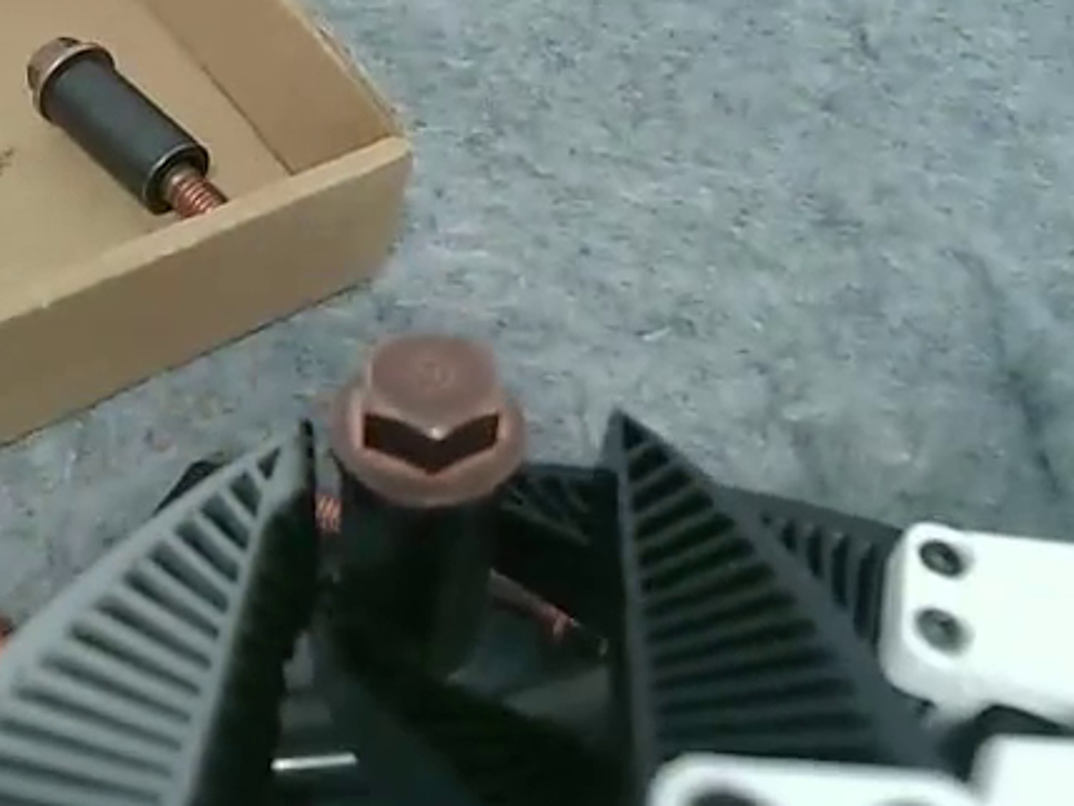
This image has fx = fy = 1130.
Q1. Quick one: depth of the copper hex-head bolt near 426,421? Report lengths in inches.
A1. Roughly 4.2 in from the viewpoint.

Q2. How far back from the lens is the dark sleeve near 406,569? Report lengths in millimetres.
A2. Maybe 115 mm.

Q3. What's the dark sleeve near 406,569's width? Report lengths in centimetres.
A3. It's about 1.6 cm across.

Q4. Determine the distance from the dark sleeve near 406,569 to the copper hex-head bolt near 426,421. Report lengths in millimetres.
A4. That's roughly 18 mm.

